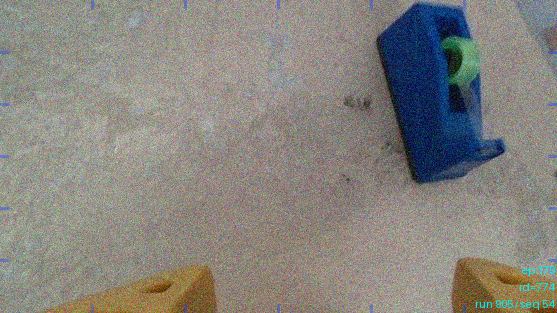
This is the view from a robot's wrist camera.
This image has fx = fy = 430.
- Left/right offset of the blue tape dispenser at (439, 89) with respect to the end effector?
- right: 9.2 centimeters
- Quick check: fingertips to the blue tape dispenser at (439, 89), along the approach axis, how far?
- 26.8 centimeters
